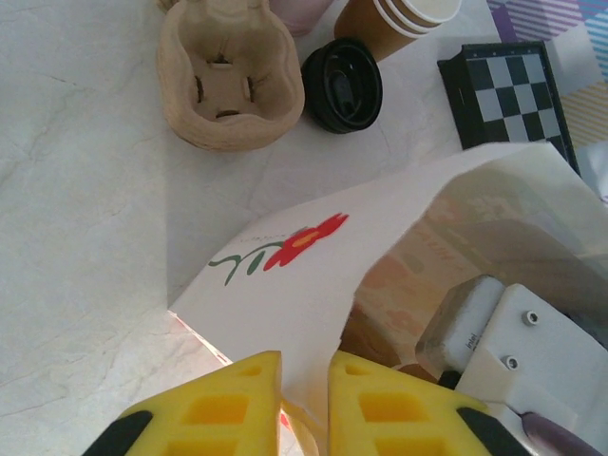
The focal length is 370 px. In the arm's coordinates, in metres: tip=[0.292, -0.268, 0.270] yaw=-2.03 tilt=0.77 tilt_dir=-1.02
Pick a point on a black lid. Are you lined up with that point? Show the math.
Black lid: pixel (340, 73)
Spot straight below the gripper: (297, 368)
Gap right in the picture ≈ 0.156 m
Gap up in the picture ≈ 0.243 m
Picture right, in the arm's axes = (cos(yaw), sin(yaw)) = (cos(-2.03), sin(-2.03)) = (-0.443, -0.896)
Picture up, in the arm's axes = (-sin(yaw), cos(yaw)) = (0.896, -0.443)
Move = gap right × picture right + gap up × picture up = 0.156 × (-0.443, -0.896) + 0.243 × (0.896, -0.443) = (0.149, -0.247) m
Goal = tip + move = (0.292, -0.268) + (0.149, -0.247) = (0.441, -0.515) m
Length of the move = √(0.149² + (-0.247)²) = 0.288 m
Lined up (within 0.02 m)? 0.288 ≥ 0.02, so no
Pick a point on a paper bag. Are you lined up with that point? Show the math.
Paper bag: pixel (503, 211)
Spot straight below the gripper: (297, 368)
Gap right in the picture ≈ 0.113 m
Gap up in the picture ≈ 0.055 m
Picture right, in the arm's axes = (cos(yaw), sin(yaw)) = (cos(-2.03), sin(-2.03)) = (-0.443, -0.896)
Picture up, in the arm's axes = (-sin(yaw), cos(yaw)) = (0.896, -0.443)
Move = gap right × picture right + gap up × picture up = 0.113 × (-0.443, -0.896) + 0.055 × (0.896, -0.443) = (-0.001, -0.126) m
Goal = tip + move = (0.292, -0.268) + (-0.001, -0.126) = (0.291, -0.394) m
Length of the move = √((-0.001)² + (-0.126)²) = 0.126 m
Lined up (within 0.02 m)? 0.126 ≥ 0.02, so no
